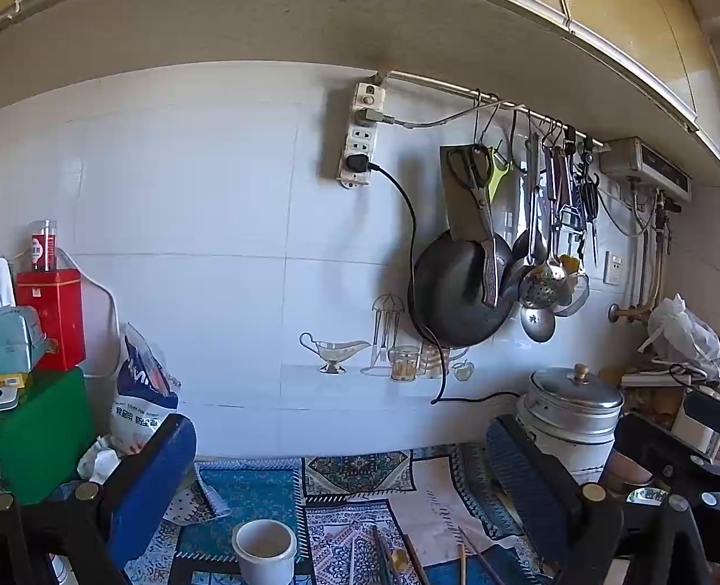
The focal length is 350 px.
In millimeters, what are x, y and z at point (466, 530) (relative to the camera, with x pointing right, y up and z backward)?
(211, -445, -529)

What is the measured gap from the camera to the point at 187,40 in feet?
1.40

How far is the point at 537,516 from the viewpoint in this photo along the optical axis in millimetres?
72

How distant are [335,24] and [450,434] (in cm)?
83.8

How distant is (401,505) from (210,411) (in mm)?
431

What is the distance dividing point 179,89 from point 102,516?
0.70 m

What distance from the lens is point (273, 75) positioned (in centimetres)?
55.4

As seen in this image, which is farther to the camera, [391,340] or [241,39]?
[391,340]

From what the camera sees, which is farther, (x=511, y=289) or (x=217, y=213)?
(x=511, y=289)

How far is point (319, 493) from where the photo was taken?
2.051 ft

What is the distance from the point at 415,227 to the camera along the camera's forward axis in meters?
0.65

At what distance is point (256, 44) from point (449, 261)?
51.5 centimetres

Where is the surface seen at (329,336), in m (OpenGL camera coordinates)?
(-0.057, -0.082, -0.647)

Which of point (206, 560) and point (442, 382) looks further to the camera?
point (442, 382)

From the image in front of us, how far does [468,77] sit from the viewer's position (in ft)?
1.80

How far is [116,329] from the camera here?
0.56 m

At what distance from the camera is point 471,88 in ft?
1.93

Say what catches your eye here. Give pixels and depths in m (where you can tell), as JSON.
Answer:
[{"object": "red tin", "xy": [51, 319], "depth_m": 0.448}, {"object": "patterned cloth", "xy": [249, 492], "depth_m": 0.593}, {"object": "small spoon", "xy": [399, 559], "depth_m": 0.452}, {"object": "white cup", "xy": [265, 547], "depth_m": 0.404}, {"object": "black pan", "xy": [459, 294], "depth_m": 0.600}, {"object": "green box", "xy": [40, 436]}]
